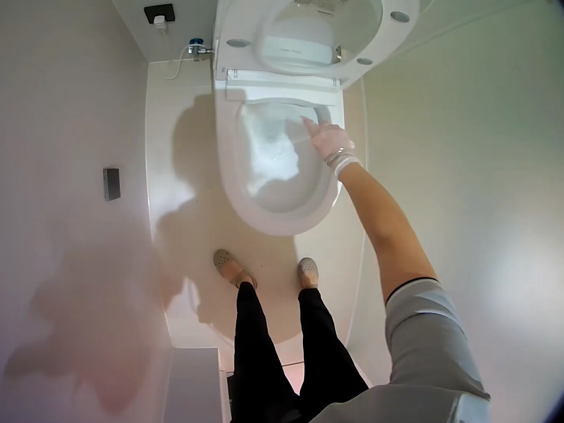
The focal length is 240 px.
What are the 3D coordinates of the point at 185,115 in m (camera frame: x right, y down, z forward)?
(-0.400, -0.407, 0.890)

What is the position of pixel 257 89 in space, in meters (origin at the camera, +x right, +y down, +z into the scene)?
(-0.058, -0.316, 0.558)

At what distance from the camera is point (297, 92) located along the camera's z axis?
59.0 centimetres

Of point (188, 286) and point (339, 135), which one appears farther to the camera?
point (188, 286)

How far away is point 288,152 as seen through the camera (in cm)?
82.1

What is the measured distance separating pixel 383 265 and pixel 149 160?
37.78 inches

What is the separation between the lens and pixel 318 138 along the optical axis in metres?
0.518

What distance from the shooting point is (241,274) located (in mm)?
1038

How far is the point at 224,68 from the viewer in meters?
0.472

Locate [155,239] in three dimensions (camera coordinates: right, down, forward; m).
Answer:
(-0.550, 0.130, 0.942)

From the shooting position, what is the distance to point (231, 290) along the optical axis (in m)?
1.067

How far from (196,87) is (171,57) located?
0.194 metres

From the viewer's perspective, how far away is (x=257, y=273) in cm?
111.5

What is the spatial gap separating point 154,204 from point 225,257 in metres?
0.389

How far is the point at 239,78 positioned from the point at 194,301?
0.995 meters

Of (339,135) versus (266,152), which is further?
(266,152)

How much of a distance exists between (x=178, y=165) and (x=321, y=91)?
651 mm

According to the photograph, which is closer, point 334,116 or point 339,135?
point 339,135

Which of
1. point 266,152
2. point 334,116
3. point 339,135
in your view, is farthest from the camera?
point 266,152

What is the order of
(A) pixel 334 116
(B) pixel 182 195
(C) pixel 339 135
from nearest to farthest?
(C) pixel 339 135 → (A) pixel 334 116 → (B) pixel 182 195

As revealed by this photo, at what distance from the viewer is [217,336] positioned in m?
1.125

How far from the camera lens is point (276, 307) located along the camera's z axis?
118.9cm

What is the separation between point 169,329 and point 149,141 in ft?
3.168
